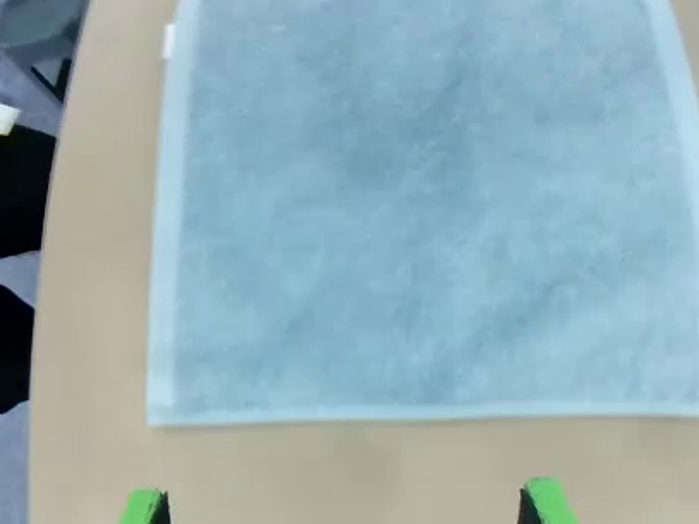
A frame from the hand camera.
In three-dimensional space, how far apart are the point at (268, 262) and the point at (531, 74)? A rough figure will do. 200 millimetres
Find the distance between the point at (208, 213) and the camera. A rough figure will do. 396 millimetres
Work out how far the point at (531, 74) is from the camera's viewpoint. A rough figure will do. 367 millimetres
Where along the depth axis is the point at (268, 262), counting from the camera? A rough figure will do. 377 millimetres
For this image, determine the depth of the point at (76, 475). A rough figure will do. 378 millimetres
